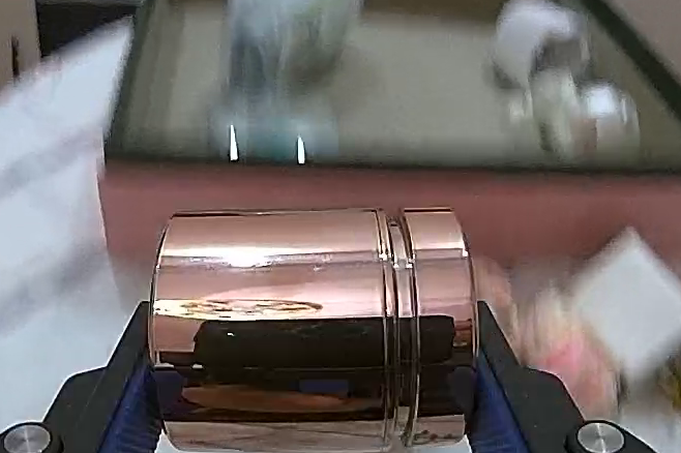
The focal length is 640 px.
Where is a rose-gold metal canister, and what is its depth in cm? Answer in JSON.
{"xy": [307, 328], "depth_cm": 9.4}
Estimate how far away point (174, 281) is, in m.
0.097
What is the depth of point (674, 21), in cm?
160.1
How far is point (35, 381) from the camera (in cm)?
19.2
